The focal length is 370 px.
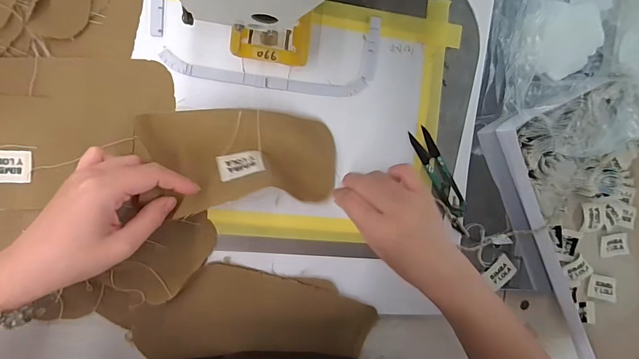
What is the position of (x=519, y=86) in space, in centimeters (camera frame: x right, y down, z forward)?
(21.9, -10.1, 40.8)

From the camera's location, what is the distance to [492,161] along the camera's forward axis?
44.2 centimetres

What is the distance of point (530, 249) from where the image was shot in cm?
44.3

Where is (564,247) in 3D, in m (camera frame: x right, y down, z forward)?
(0.292, 0.081, 0.444)

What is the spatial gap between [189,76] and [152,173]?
115mm

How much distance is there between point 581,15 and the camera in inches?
16.35

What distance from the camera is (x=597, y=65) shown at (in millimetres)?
437

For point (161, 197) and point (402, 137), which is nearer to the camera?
point (161, 197)

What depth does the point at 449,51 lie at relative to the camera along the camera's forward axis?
1.299ft

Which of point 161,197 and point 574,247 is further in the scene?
point 574,247

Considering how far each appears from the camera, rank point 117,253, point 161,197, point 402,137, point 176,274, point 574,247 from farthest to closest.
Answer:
1. point 574,247
2. point 402,137
3. point 176,274
4. point 161,197
5. point 117,253

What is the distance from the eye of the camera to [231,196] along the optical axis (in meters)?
0.33

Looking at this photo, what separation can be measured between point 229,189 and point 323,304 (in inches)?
6.16

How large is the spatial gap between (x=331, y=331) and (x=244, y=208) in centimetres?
17.2

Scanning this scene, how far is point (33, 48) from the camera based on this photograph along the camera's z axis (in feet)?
1.04

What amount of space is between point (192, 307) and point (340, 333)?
156mm

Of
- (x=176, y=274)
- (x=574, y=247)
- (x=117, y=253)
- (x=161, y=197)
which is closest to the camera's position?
(x=117, y=253)

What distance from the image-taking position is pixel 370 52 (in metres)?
0.38

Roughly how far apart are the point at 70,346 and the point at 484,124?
50.8 cm

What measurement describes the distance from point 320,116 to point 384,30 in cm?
10.9

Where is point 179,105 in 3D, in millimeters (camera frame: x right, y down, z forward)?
(-131, -69, 349)

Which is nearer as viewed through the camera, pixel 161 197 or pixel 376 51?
pixel 161 197

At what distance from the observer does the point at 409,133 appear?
15.47 inches
